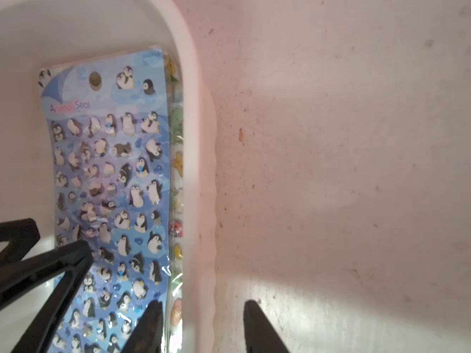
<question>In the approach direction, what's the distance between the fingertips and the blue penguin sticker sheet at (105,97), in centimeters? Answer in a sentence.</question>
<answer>Projected onto the approach axis, the distance from the fingertips to the blue penguin sticker sheet at (105,97) comes to 9.5 centimeters.</answer>
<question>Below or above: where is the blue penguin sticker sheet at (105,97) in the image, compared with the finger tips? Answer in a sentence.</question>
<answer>In the image, the blue penguin sticker sheet at (105,97) is above the finger tips.</answer>
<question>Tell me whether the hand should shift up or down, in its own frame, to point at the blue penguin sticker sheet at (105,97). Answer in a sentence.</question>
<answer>In the gripper's frame, the vertical direction toward the blue penguin sticker sheet at (105,97) is up.</answer>
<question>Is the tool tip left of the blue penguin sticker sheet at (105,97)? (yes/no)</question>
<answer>No</answer>
